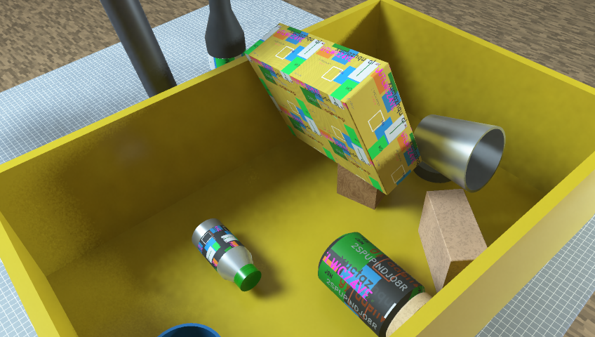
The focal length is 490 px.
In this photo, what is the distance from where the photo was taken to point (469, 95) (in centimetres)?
69.6

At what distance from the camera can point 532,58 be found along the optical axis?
8.563 ft

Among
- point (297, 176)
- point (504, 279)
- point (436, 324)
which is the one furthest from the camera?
point (297, 176)

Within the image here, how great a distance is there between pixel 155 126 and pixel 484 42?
1.428ft

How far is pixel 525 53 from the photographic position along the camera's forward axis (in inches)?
104.19

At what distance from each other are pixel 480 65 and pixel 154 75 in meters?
0.43

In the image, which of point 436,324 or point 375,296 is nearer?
point 436,324

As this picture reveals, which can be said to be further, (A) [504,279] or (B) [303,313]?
(B) [303,313]

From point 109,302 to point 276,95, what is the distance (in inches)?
12.81

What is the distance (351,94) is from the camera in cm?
48.4

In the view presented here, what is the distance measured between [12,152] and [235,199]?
382 mm

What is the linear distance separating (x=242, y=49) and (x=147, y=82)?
18.1cm

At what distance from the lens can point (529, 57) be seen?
2621 mm

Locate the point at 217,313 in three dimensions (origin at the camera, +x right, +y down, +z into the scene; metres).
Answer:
(-0.092, 0.165, 0.561)

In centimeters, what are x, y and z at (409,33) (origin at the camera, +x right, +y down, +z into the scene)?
(16.6, -20.0, 72.9)

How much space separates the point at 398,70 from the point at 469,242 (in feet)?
1.15

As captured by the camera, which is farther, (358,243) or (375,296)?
(358,243)

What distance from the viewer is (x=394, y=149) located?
0.56m

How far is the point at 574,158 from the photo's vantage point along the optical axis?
61.5 cm

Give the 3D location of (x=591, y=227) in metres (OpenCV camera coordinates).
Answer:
(0.379, 0.076, 0.636)

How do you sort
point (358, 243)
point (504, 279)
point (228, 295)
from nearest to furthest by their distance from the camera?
point (504, 279)
point (358, 243)
point (228, 295)

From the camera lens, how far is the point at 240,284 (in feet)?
1.82

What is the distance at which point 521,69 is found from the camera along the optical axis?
61.4cm
